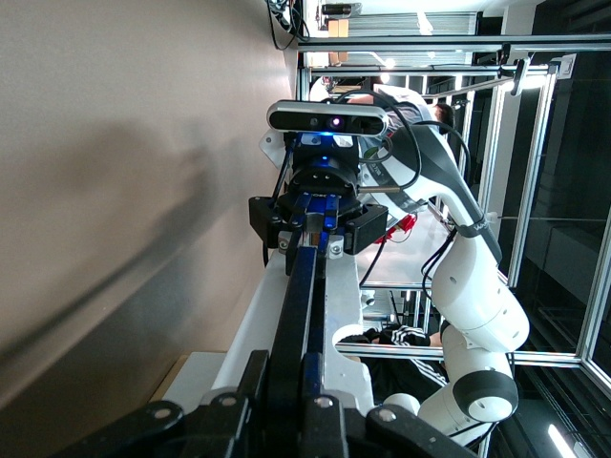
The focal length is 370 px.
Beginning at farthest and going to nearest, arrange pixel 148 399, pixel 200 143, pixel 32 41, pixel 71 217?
pixel 200 143 > pixel 148 399 > pixel 71 217 > pixel 32 41

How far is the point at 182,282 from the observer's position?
0.43 meters

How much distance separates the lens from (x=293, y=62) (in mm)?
1263

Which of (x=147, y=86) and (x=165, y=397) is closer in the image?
(x=147, y=86)

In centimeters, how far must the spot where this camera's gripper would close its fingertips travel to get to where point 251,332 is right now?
4.9

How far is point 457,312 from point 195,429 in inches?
19.78

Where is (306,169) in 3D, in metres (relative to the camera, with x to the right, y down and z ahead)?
(-0.001, -0.054, 0.316)

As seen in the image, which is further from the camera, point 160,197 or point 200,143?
point 200,143

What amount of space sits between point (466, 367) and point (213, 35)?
61.4cm

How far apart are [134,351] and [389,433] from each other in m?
0.29

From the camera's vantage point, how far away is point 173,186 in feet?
1.31

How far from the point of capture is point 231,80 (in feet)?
1.95

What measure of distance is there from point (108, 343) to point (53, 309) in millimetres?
70

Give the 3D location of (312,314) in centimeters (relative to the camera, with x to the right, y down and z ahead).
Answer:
(0.2, 4.3, 19.5)

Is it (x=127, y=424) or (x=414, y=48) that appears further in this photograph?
(x=414, y=48)

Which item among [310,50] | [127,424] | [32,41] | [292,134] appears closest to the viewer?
[127,424]

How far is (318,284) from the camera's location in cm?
22.1

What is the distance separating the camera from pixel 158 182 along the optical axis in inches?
14.45

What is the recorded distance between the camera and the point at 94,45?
26.6 cm

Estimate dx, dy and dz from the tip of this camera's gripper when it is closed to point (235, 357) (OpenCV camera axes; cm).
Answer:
(-2.8, 0.2, 2.7)

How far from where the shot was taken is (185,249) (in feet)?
1.44

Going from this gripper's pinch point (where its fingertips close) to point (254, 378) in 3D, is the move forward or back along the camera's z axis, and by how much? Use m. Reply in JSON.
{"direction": "back", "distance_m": 0.028}

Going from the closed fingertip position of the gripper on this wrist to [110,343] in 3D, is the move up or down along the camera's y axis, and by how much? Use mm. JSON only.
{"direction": "down", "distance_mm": 27}

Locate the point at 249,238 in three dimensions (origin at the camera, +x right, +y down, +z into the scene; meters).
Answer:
(-0.118, 0.010, 0.743)

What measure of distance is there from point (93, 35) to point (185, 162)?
0.18m

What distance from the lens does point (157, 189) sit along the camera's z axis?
0.36 m

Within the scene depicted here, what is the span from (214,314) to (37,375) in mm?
325
